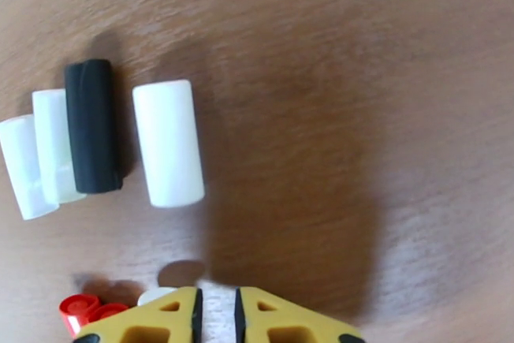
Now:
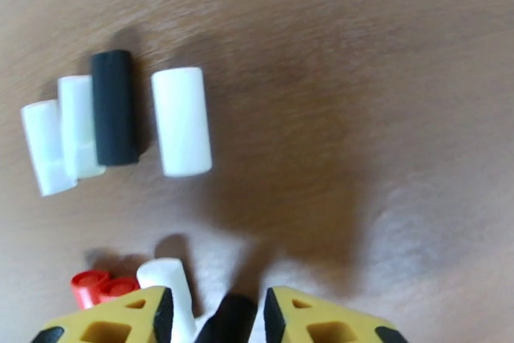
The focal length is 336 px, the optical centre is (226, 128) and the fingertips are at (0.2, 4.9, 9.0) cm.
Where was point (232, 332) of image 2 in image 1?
out of view
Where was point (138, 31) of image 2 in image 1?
[118, 35]
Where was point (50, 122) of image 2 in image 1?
[27, 140]
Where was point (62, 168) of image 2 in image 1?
[42, 191]
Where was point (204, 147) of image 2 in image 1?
[194, 172]
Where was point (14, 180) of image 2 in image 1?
[0, 196]
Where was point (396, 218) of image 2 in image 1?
[412, 247]
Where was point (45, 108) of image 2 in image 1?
[21, 124]
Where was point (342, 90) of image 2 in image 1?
[356, 104]
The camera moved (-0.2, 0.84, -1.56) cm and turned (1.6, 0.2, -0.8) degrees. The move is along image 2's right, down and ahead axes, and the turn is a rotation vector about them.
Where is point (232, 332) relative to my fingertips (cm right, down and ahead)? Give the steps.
Same point in image 1: out of view, so can't triangulate
Estimated depth ≈ 9.4 cm
Right of the camera ≈ 0.2 cm
Down from the camera ≈ 6.7 cm
From the fingertips = (right, down, depth) − fingertips = (0.2, 6.7, 9.4) − (0.2, 4.9, 9.0) = (0.0, 1.8, 0.4) cm
Between the fingers? maybe
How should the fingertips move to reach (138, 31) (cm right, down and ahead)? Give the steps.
Same point in image 1: (118, 35)
Lens distortion: too large to triangulate
Estimated depth ≈ 11.3 cm
Right of the camera ≈ -3.2 cm
Down from the camera ≈ -3.5 cm
From the fingertips = (right, down, depth) − fingertips = (-3.2, -3.5, 11.3) − (0.2, 4.9, 9.0) = (-3.4, -8.4, 2.3) cm
Between the fingers? no
